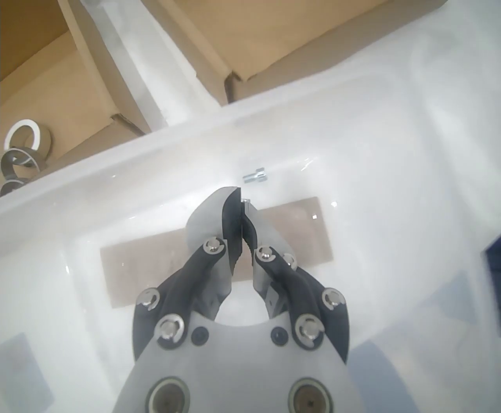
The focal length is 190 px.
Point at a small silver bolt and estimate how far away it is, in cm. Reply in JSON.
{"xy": [255, 178], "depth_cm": 18.1}
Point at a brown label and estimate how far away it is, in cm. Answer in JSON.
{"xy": [294, 234], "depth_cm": 17.5}
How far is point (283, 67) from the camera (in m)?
0.131
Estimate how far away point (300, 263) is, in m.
0.173
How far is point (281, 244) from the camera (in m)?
0.100
